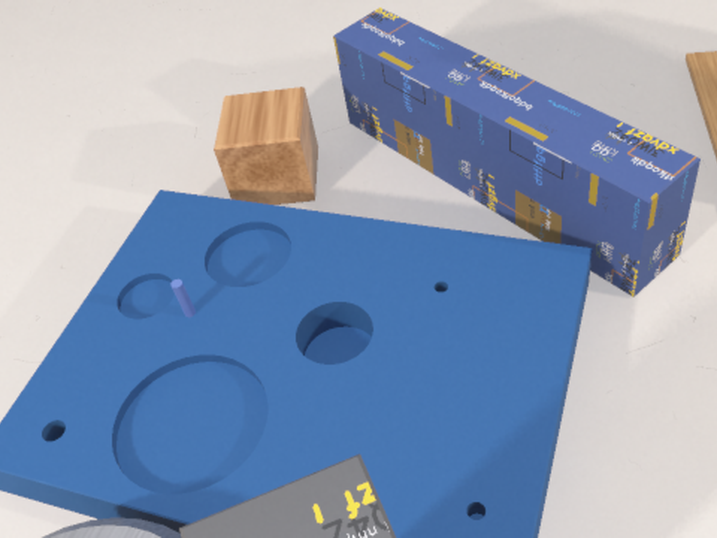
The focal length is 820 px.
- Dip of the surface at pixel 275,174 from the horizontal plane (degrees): 90 degrees
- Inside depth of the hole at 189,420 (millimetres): 4 mm
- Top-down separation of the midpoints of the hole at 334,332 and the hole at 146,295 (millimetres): 75 mm
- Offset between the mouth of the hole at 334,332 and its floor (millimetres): 14 mm
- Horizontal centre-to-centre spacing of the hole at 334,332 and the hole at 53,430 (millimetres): 97 mm
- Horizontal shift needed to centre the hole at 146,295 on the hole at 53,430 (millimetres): 59 mm
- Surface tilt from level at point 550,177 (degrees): 90 degrees
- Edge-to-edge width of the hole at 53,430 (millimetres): 8 mm
